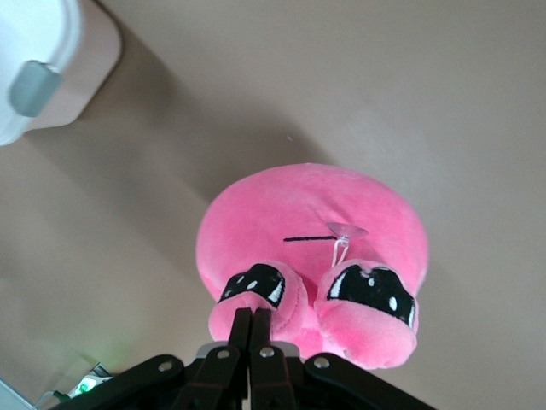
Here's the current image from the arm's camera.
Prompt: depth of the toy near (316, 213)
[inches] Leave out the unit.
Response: 8.6

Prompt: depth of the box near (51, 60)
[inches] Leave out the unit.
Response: 14.3

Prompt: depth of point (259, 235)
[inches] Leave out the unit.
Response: 8.4

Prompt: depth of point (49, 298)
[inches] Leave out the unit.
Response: 25.0

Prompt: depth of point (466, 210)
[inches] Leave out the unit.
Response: 19.7

